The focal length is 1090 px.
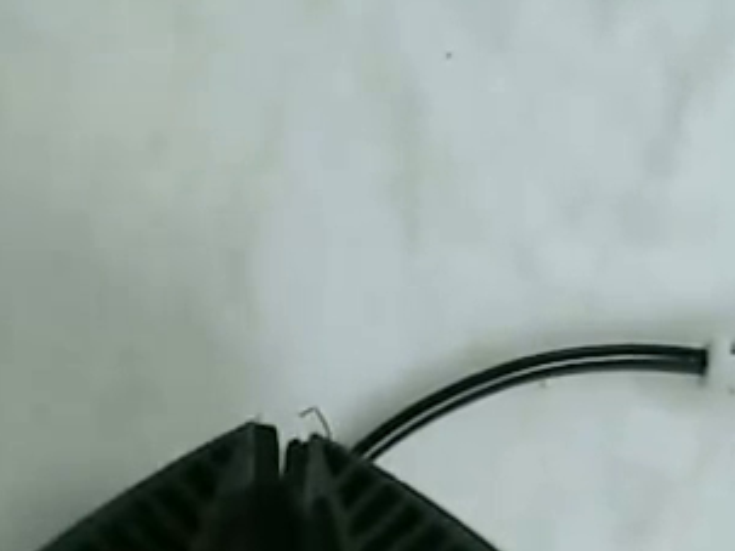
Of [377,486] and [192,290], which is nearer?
[377,486]

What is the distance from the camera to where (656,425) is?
156mm

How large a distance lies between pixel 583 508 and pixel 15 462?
7.9cm

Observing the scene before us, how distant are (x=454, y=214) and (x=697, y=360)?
40 mm

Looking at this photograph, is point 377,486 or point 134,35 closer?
point 377,486

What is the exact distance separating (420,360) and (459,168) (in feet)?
0.094

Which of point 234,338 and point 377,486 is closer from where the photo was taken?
point 377,486

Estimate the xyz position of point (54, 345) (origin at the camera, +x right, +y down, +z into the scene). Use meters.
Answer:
(-0.043, 0.010, 0.150)

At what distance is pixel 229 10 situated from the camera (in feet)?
0.525

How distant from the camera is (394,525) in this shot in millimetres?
112

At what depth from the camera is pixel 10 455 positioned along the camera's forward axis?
0.147 m

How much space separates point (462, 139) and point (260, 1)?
0.116ft

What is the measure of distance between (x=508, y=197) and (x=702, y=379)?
1.47 inches

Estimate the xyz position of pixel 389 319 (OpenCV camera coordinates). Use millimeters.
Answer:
(3, 6, 155)

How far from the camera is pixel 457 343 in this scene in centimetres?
15.5

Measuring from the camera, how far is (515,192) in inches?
6.28

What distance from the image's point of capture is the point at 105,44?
15.8 cm

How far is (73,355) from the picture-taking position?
150mm

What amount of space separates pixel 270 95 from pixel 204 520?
6.9 cm

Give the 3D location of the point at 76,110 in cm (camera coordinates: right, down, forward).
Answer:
(-4.1, -2.3, 15.6)

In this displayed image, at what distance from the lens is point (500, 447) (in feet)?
0.503
